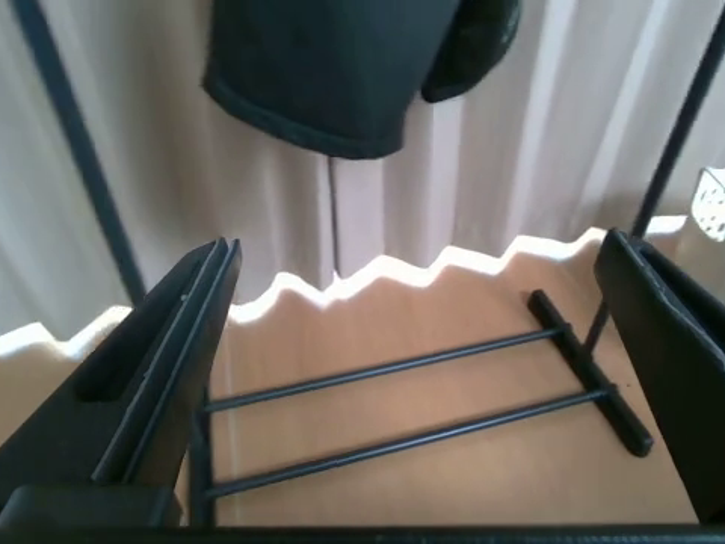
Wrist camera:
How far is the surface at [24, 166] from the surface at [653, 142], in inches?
52.4 inches
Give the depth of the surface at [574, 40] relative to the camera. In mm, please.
967 millimeters
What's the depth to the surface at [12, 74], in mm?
797 millimeters
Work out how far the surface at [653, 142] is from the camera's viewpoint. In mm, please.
1152 millimeters
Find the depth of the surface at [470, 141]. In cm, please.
107.9 centimeters
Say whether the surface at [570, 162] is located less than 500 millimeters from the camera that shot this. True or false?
false
